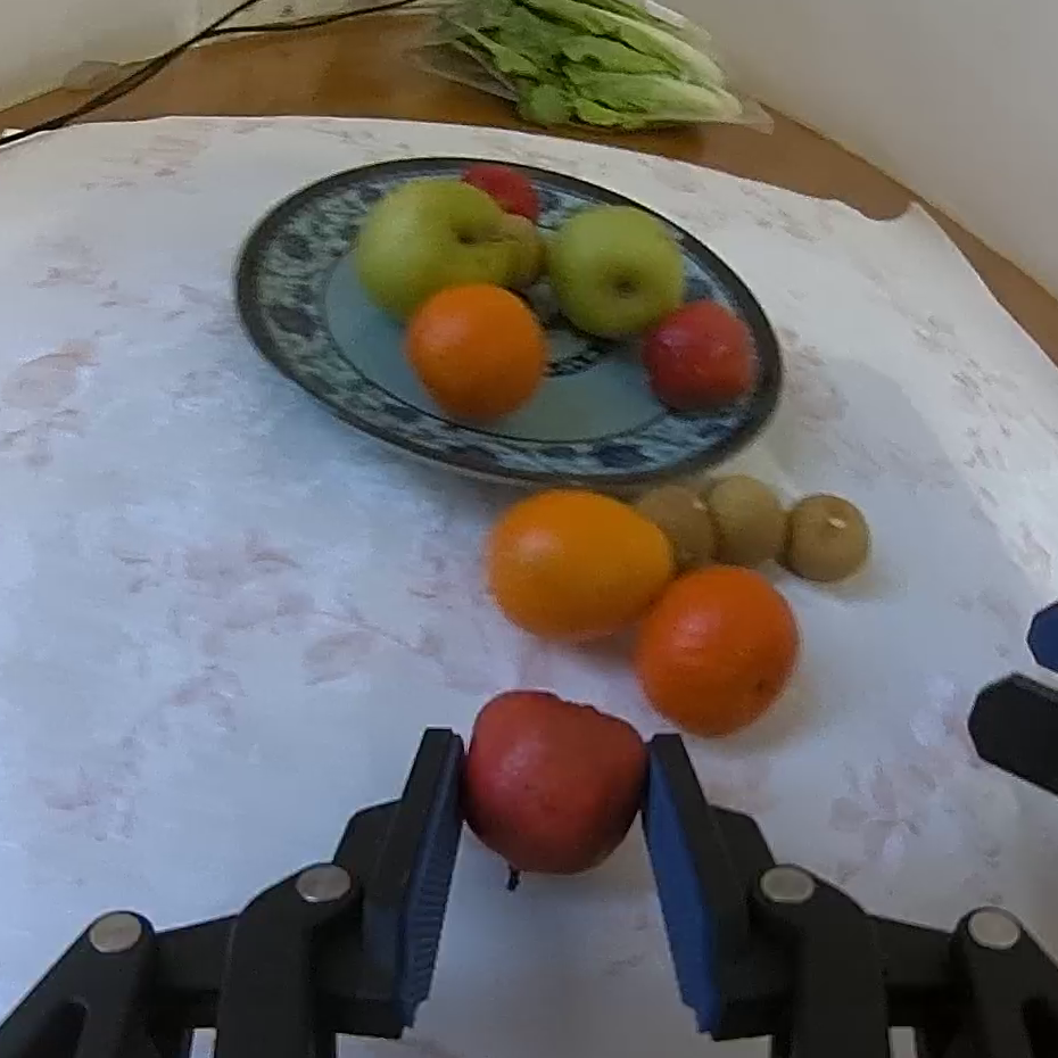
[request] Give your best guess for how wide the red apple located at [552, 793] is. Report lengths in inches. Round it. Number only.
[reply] 1
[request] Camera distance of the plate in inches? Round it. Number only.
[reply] 8
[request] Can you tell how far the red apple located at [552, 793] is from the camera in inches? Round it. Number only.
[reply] 4
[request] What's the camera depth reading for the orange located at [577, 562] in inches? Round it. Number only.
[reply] 5
